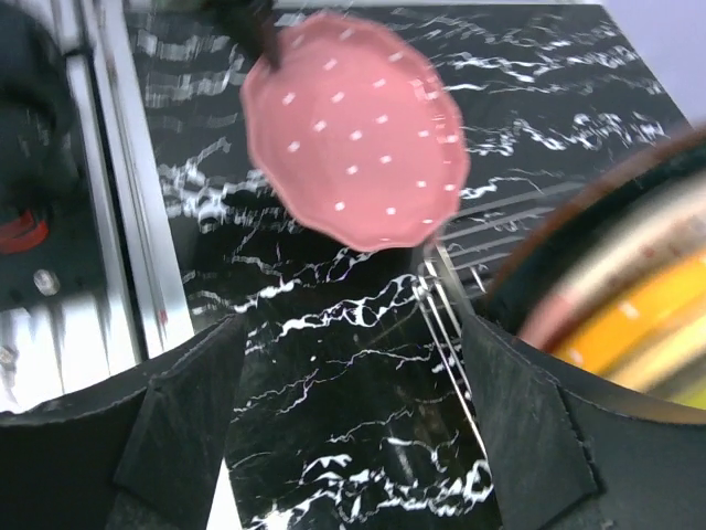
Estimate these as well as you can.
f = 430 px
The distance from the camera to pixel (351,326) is 36.0 centimetres.
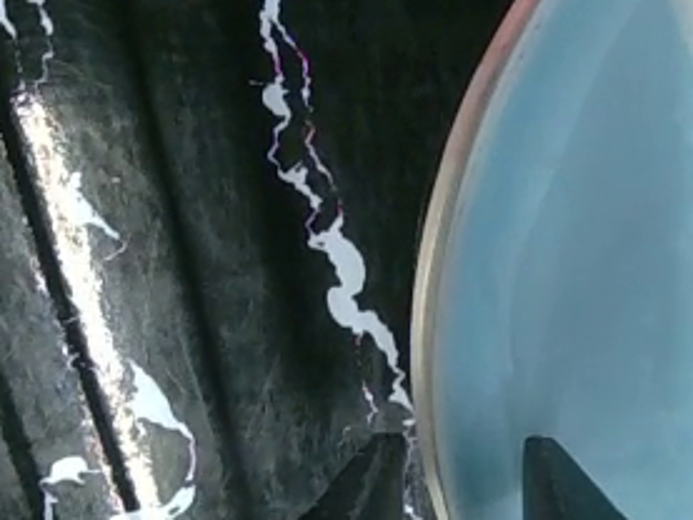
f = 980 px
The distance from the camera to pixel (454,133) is 14.9 centimetres.
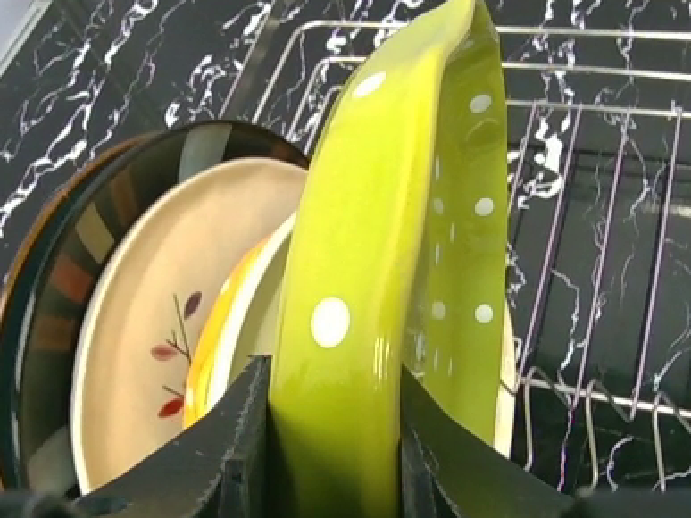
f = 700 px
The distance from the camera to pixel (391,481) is 10.4 centimetres.
